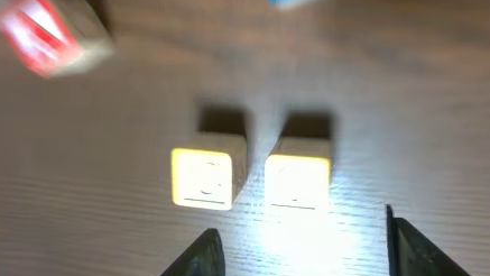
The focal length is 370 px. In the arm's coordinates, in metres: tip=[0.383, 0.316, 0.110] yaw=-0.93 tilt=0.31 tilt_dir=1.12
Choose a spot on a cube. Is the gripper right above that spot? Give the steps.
Cube: pixel (298, 163)
Where the gripper would land: (321, 171)
Error right in the image ≈ -0.011 m
Error up in the image ≈ 0.003 m
Image right, in the arm's axes = (cos(yaw), sin(yaw)) = (cos(-0.93), sin(-0.93)) = (0.598, -0.802)
Image up, in the arm's axes = (-sin(yaw), cos(yaw)) = (0.802, 0.598)
Move = error right · image right + error up · image up = -0.011 · (0.598, -0.802) + 0.003 · (0.802, 0.598) = (-0.004, 0.011) m
Goal = tip + move = (0.383, 0.316) + (-0.004, 0.011) = (0.379, 0.327) m
Length of the move = √((-0.004)² + 0.011²) = 0.012 m
Lined up (within 0.02 m)? 0.012 < 0.02, so yes
